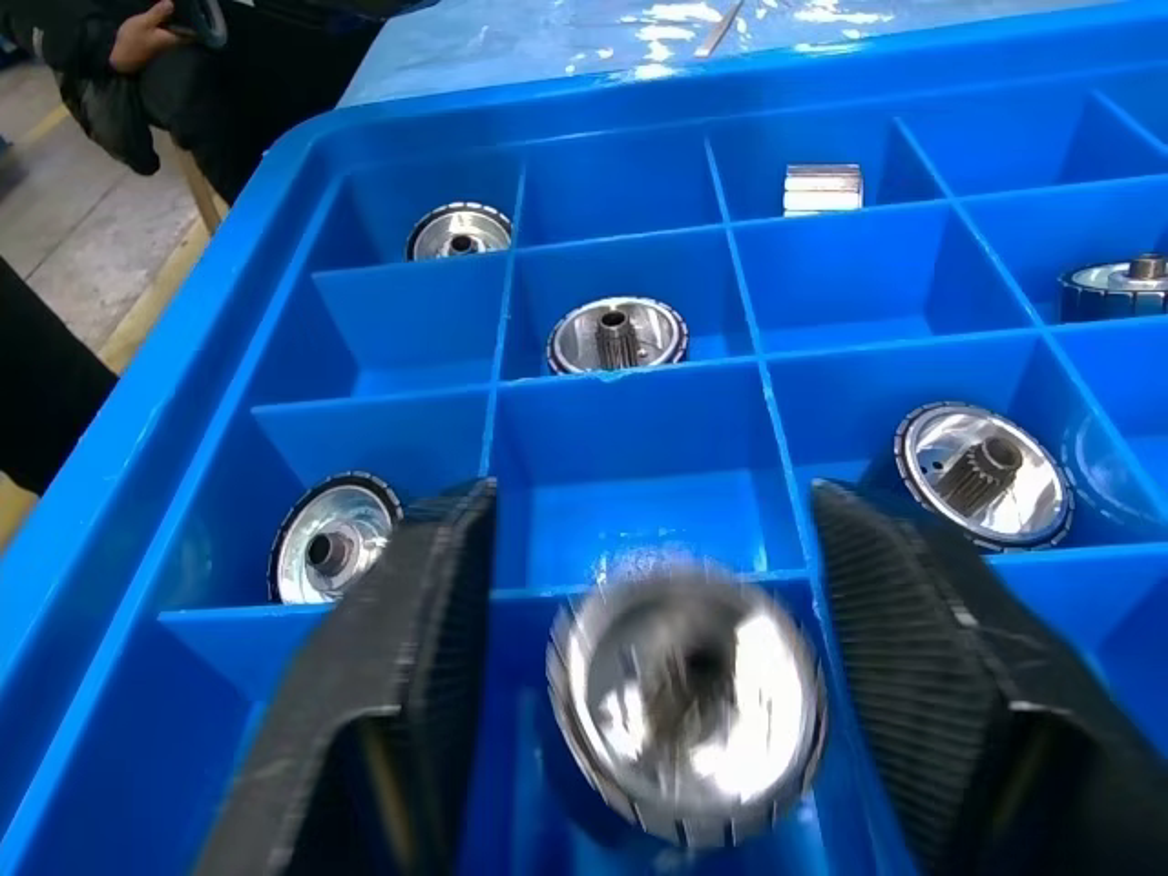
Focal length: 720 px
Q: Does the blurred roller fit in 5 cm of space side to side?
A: yes
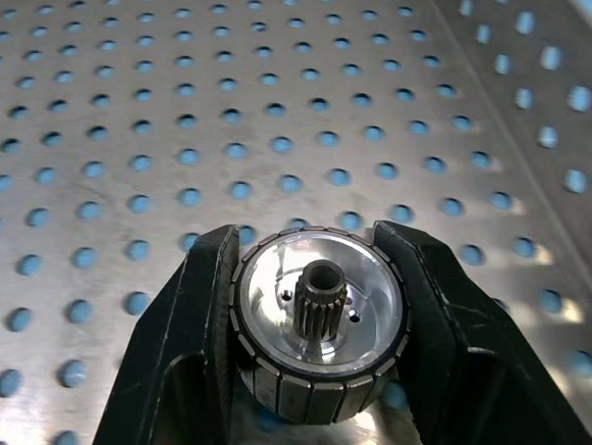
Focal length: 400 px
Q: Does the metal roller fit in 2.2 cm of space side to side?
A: no
